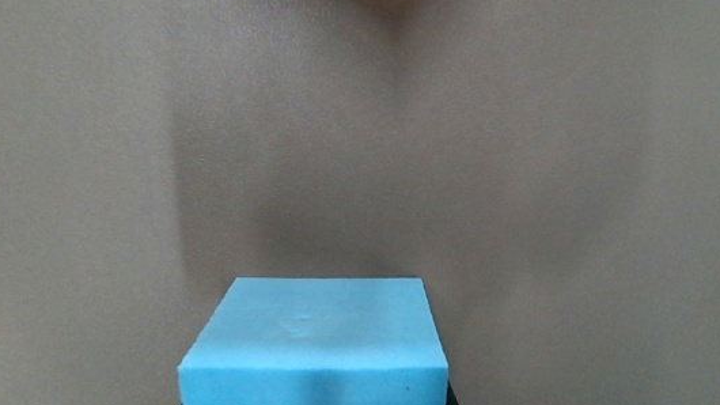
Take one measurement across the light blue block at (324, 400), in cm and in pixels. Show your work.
Actual size ~ 5.8 cm
Opposite edges: (182, 400), (444, 400)
Size in pixels = 444 - 182 = 262 px
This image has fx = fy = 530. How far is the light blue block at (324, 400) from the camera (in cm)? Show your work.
Distance from the camera = focal length * actual size / size in pixels = 530 * 5.8 / 262 = 11.7 cm
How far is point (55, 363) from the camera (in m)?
0.174
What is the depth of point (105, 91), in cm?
16.1
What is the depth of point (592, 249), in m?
0.172
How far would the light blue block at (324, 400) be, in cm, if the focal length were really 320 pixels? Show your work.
Distance from the camera = focal length * actual size / size in pixels = 320 * 5.8 / 262 = 7.1 cm
